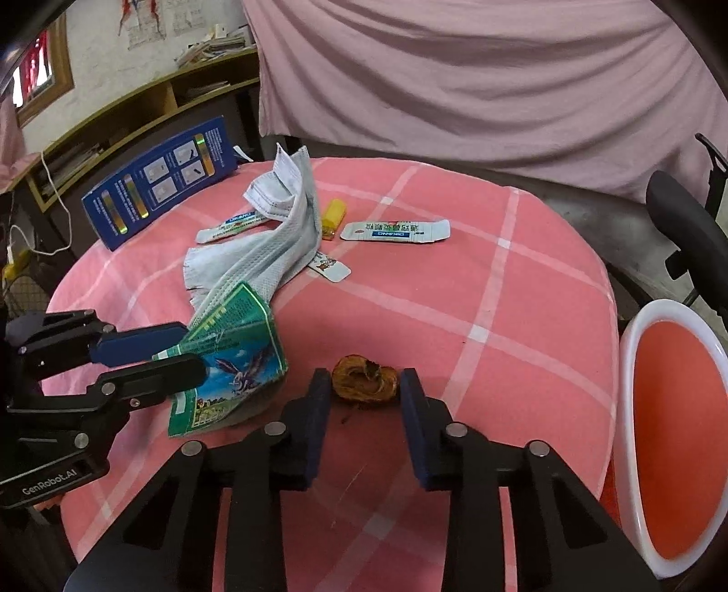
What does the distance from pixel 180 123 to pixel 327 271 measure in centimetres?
125.4

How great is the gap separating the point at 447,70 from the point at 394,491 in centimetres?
96.9

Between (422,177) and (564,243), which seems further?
(422,177)

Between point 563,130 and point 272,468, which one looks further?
point 563,130

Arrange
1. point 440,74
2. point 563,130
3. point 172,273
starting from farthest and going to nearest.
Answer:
point 440,74 → point 563,130 → point 172,273

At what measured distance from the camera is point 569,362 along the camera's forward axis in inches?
4.63

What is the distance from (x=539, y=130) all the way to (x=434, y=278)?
2.720 ft

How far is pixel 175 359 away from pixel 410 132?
97.5 cm

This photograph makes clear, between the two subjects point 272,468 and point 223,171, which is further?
point 223,171

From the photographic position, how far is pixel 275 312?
0.149 m

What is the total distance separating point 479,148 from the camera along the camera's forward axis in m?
0.748

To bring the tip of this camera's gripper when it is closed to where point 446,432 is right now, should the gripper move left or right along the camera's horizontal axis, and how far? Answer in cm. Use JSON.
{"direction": "right", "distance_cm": 2.4}

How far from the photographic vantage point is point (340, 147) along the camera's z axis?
1.056 meters

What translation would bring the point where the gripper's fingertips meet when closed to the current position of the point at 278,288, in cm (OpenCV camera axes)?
(-5.1, -4.6, 3.2)

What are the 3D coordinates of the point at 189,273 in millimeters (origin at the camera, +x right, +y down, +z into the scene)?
(-106, -19, 149)

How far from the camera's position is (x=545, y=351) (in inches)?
4.84

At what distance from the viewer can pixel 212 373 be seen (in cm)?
11.0

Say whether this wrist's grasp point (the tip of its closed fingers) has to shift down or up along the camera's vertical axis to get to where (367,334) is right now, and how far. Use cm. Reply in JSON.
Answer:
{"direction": "up", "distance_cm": 2.1}

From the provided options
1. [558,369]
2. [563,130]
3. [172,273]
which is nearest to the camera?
[558,369]

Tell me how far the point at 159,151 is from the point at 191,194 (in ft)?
0.222

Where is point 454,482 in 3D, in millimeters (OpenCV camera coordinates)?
(25, 49, 62)

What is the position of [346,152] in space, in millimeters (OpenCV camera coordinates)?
(-65, -641, 1066)

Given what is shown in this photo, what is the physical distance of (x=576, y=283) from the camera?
0.522 ft

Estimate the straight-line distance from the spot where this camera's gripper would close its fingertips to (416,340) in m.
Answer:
0.032

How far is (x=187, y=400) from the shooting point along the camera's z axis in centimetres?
10.5

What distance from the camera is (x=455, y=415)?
0.107 meters

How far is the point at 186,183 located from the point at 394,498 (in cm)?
32.9
